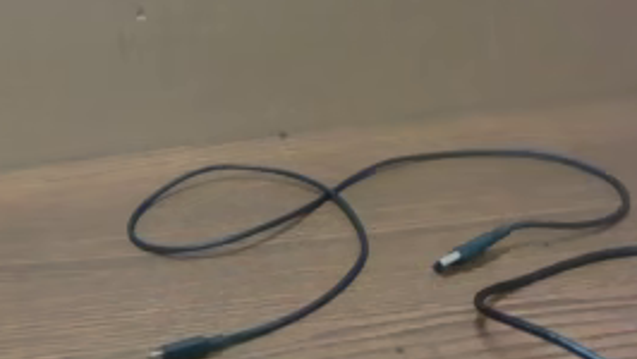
The camera is separated from the surface at (94, 264) by 475mm.
The depth of the surface at (528, 61) is 668mm.
Seen from the camera, the surface at (439, 8) lies at a depth of 632mm.
From the surface at (575, 190) to the surface at (439, 8) it is 177mm.
Along the camera's viewing axis, the surface at (429, 207) is 532mm out.
